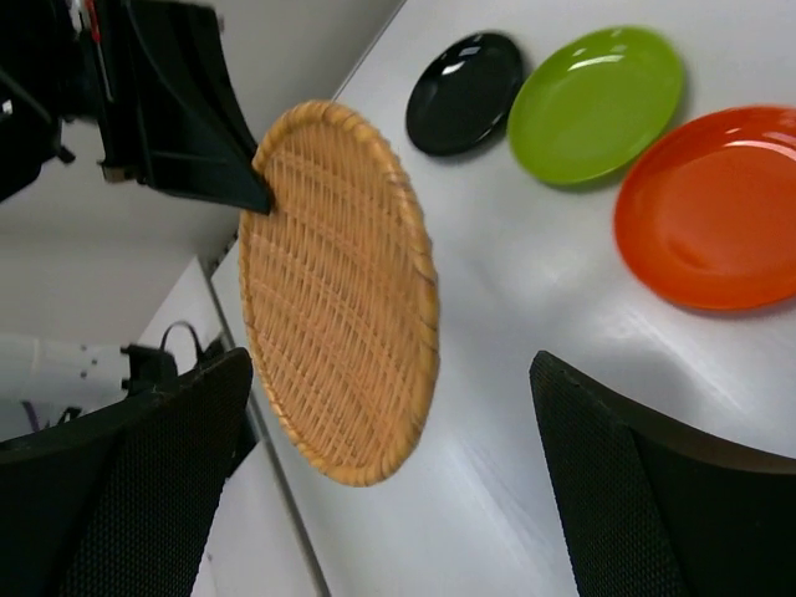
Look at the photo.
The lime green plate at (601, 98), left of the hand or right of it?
right
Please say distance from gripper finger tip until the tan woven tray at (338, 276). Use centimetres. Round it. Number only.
9
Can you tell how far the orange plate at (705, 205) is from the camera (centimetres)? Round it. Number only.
35
